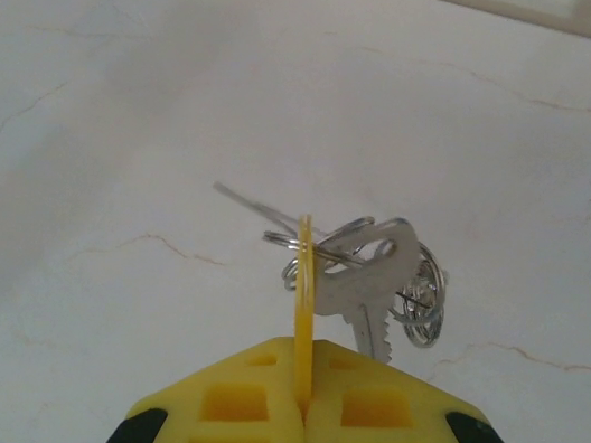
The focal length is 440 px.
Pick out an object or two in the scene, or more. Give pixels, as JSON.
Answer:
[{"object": "ring", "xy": [330, 236]}]

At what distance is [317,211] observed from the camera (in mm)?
307

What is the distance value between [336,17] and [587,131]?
0.717ft

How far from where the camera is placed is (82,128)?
1.301 ft

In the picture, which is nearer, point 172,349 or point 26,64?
point 172,349

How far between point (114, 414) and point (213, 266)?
0.110 meters

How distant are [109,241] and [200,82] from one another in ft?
0.517

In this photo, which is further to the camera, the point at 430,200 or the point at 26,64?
the point at 26,64

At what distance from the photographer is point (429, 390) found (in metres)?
0.070

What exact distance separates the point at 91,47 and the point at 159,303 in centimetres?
29.6

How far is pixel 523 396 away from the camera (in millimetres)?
234

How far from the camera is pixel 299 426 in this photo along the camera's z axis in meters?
0.061

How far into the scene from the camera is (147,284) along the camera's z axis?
31.5cm

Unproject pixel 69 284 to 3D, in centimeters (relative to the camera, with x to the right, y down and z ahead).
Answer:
(-16.8, 4.7, 33.0)

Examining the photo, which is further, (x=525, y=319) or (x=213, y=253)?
(x=213, y=253)

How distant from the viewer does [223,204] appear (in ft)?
1.077

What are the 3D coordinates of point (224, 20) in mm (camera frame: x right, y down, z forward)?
(-68, -192, 412)

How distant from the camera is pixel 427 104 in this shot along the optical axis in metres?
0.321
